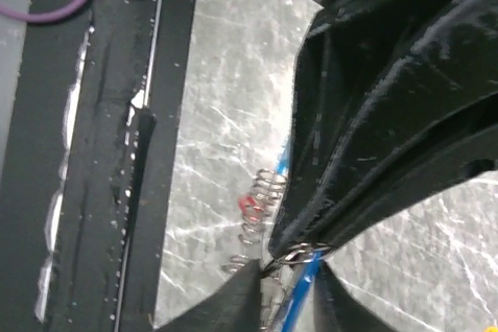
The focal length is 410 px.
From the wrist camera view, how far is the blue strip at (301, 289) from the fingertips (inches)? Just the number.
0.4
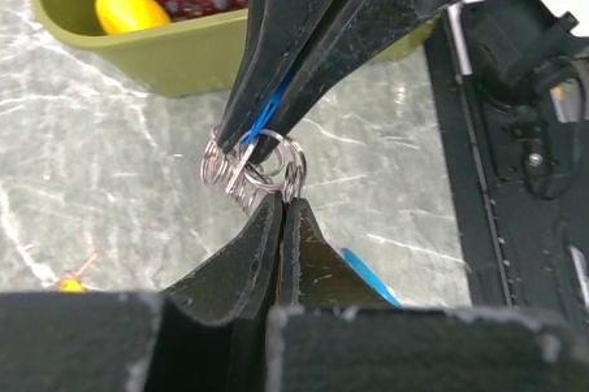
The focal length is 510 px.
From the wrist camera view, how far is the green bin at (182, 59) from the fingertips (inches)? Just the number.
13.6
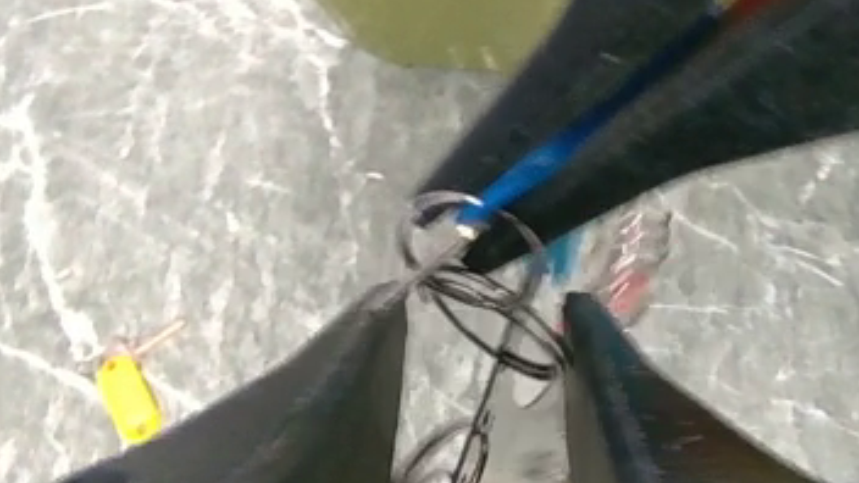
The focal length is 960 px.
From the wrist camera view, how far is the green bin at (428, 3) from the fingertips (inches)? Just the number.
12.1
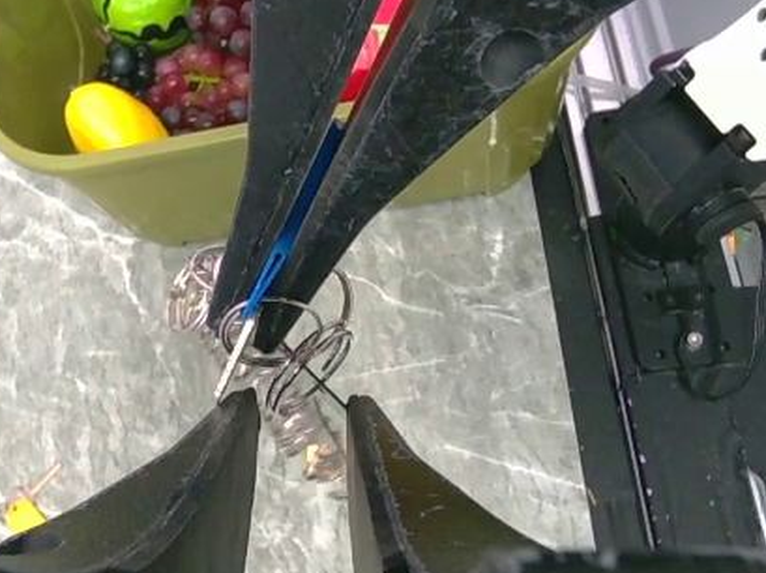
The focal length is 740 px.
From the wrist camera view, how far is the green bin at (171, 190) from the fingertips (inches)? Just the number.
13.7
